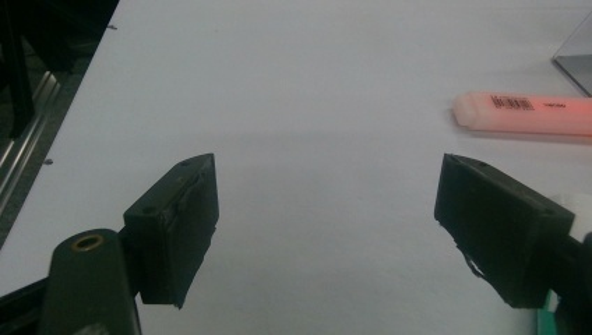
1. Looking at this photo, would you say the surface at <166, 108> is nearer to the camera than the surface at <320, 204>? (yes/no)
no
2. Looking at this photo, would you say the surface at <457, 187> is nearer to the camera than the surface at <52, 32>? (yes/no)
yes
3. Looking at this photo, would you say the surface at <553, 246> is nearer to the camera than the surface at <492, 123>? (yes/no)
yes
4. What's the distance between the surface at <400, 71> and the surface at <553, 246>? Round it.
0.17 m
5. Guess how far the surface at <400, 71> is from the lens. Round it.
0.21 m
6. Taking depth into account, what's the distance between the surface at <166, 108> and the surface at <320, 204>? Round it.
0.11 m
